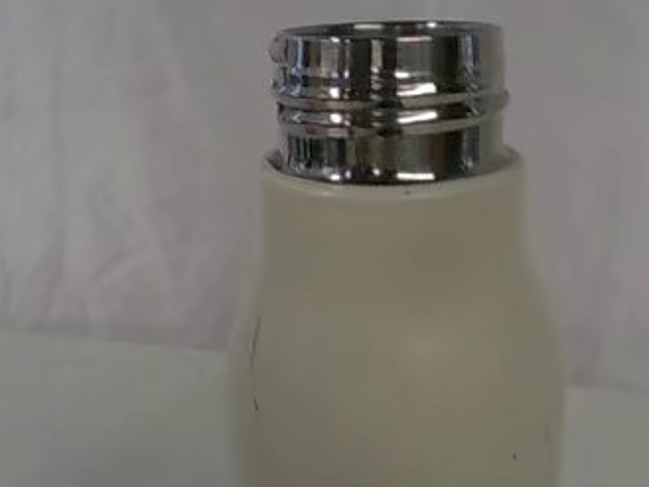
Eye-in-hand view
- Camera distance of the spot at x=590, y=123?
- 478 mm
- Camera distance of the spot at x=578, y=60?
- 469 mm
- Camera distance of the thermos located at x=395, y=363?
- 123 mm
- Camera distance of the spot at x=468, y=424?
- 126 mm
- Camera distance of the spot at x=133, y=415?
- 451 mm
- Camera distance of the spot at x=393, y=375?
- 123 mm
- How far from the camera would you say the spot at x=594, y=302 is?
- 510 mm
